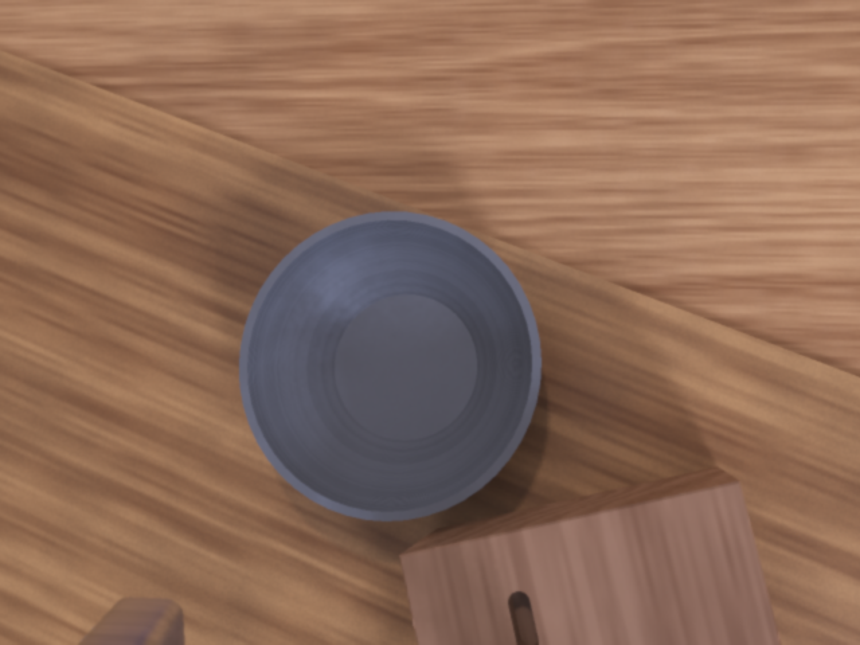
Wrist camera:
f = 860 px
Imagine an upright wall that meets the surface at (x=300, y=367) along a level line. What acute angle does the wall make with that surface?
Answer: 46 deg
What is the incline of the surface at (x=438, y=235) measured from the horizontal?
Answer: 59 deg
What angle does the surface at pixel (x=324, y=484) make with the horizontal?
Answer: 58 deg
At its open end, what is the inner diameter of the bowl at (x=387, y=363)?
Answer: 7.6cm
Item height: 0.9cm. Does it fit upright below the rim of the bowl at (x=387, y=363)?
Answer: Yes
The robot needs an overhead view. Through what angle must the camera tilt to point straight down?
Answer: 13 deg
